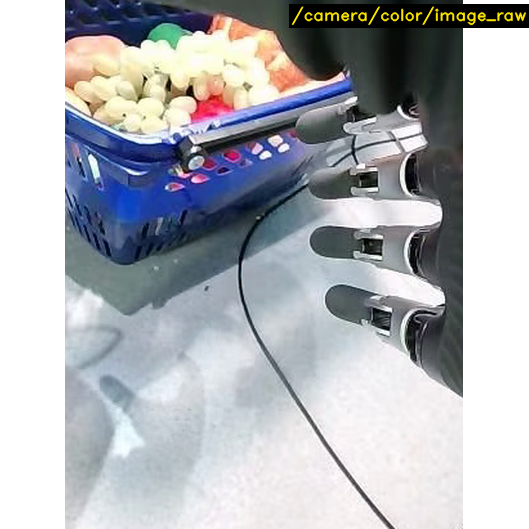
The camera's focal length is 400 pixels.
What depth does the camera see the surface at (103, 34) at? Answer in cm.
42.9 cm

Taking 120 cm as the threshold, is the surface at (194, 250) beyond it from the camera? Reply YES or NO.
NO

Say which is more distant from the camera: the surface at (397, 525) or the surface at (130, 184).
The surface at (397, 525)

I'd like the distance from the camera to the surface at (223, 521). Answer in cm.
53.4 cm

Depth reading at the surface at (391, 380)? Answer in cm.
66.9 cm

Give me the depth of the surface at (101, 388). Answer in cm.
52.9 cm

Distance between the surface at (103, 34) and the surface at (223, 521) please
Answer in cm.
59.9 cm

